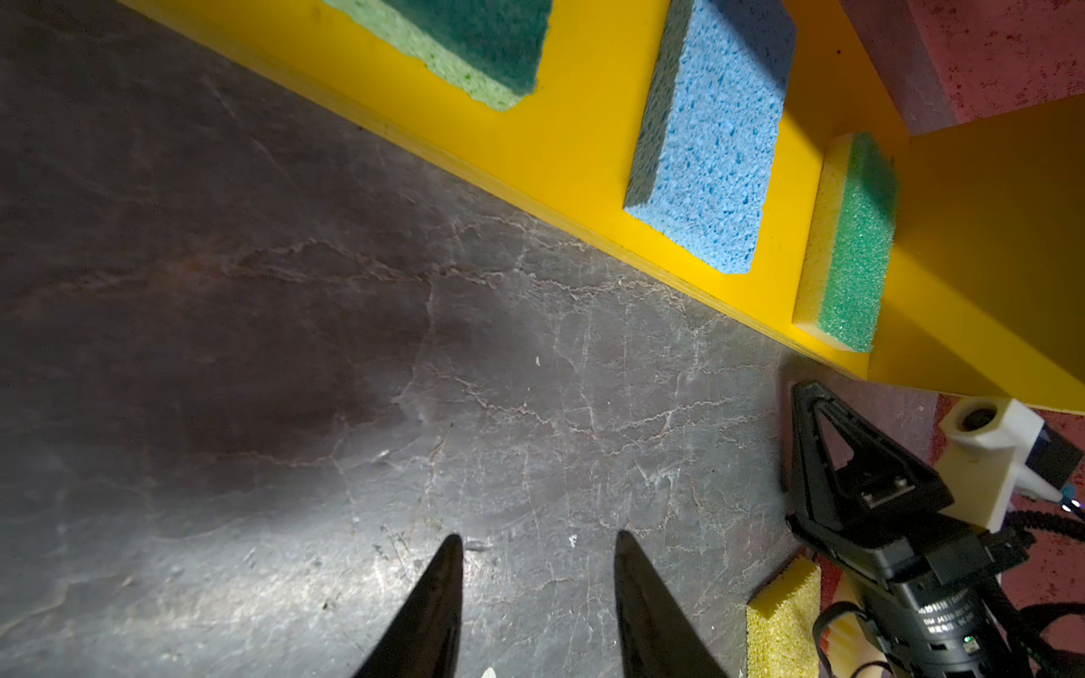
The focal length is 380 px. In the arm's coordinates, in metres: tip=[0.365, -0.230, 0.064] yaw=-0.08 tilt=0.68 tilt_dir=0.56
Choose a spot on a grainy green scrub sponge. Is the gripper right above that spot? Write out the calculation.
Grainy green scrub sponge: pixel (476, 40)
Spot straight below the gripper: (454, 476)
Error right in the picture ≈ -0.005 m (measured parallel to the ground, though from here the point appears right of the landing spot)
Error up in the picture ≈ 0.122 m
Picture right, in the arm's axes = (cos(yaw), sin(yaw)) = (cos(-0.08), sin(-0.08)) = (0.997, -0.080)
Picture up, in the arm's axes = (-sin(yaw), cos(yaw)) = (0.080, 0.997)
Move = error right × picture right + error up × picture up = -0.005 × (0.997, -0.080) + 0.122 × (0.080, 0.997) = (0.005, 0.122) m
New position = tip + move = (0.365, -0.230) + (0.005, 0.122) = (0.370, -0.108) m
Length of the move = √(0.005² + 0.122²) = 0.122 m
Lined up (within 0.02 m)? 0.122 ≥ 0.02, so no
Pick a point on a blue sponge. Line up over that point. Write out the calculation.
Blue sponge: pixel (714, 111)
Spot straight below the gripper: (454, 476)
Error right in the picture ≈ 0.104 m
Error up in the picture ≈ 0.133 m
Picture right, in the arm's axes = (cos(yaw), sin(yaw)) = (cos(-0.08), sin(-0.08)) = (0.997, -0.080)
Picture up, in the arm's axes = (-sin(yaw), cos(yaw)) = (0.080, 0.997)
Move = error right × picture right + error up × picture up = 0.104 × (0.997, -0.080) + 0.133 × (0.080, 0.997) = (0.114, 0.124) m
New position = tip + move = (0.365, -0.230) + (0.114, 0.124) = (0.479, -0.106) m
Length of the move = √(0.114² + 0.124²) = 0.168 m
Lined up to begin with (within 0.02 m)? 0.168 ≥ 0.02, so no
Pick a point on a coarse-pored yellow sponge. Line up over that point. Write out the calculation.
Coarse-pored yellow sponge: pixel (781, 611)
Spot straight below the gripper: (454, 476)
Error right in the picture ≈ 0.223 m
Error up in the picture ≈ -0.138 m
Picture right, in the arm's axes = (cos(yaw), sin(yaw)) = (cos(-0.08), sin(-0.08)) = (0.997, -0.080)
Picture up, in the arm's axes = (-sin(yaw), cos(yaw)) = (0.080, 0.997)
Move = error right × picture right + error up × picture up = 0.223 × (0.997, -0.080) + (-0.138) × (0.080, 0.997) = (0.211, -0.155) m
New position = tip + move = (0.365, -0.230) + (0.211, -0.155) = (0.576, -0.385) m
Length of the move = √(0.211² + (-0.155)²) = 0.262 m
Lined up to begin with (within 0.02 m)? 0.262 ≥ 0.02, so no
